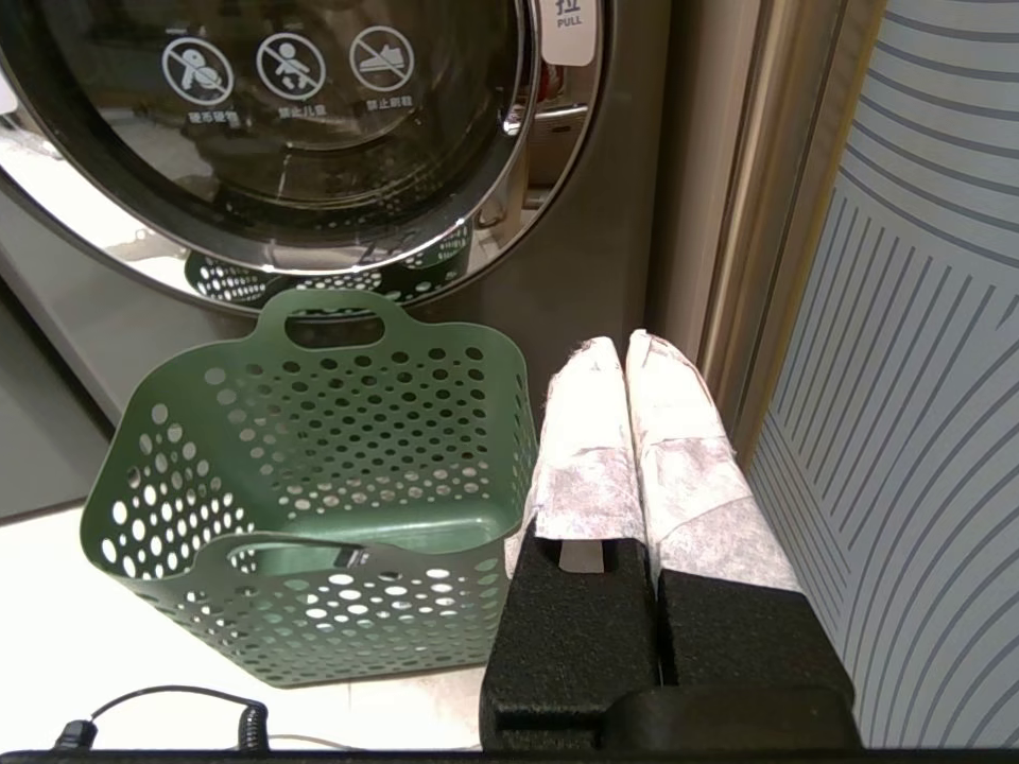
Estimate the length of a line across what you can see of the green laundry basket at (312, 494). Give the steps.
Actual size: about 40.1 cm
Opposite edges: (258, 677), (372, 294)
Size in pixels = sqrt((372 - 258)^2 + (677 - 294)^2) = 400 px
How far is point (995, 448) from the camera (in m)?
0.264
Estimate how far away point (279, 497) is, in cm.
83.9
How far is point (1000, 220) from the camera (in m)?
0.241
